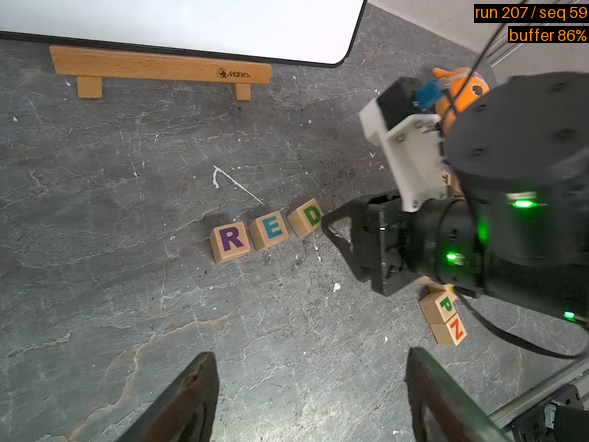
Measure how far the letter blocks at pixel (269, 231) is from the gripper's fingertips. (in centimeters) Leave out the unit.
20.1

